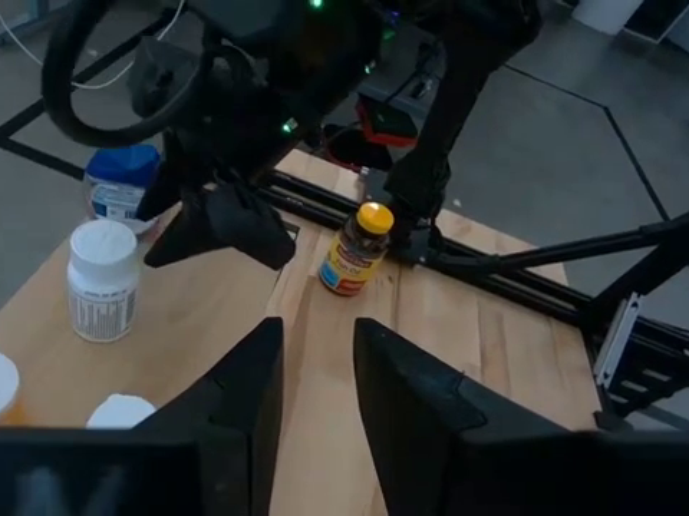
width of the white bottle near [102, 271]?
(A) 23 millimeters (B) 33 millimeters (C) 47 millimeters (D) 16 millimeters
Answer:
(C)
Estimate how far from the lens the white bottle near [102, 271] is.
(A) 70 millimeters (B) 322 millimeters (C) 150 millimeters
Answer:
(B)
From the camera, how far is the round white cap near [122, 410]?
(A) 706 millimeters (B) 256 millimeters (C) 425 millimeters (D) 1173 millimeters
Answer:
(B)
